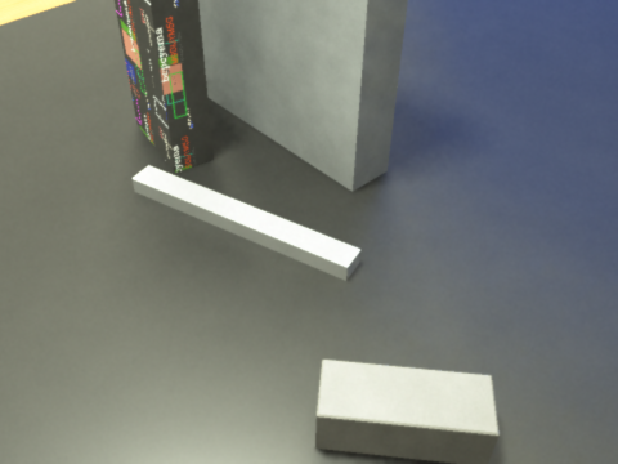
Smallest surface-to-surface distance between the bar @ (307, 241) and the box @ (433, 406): 2.9 inches
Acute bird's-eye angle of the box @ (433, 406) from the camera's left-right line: 6 deg
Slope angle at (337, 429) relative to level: 90 deg
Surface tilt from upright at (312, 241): 90 deg
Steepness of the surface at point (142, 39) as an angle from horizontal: 90 deg
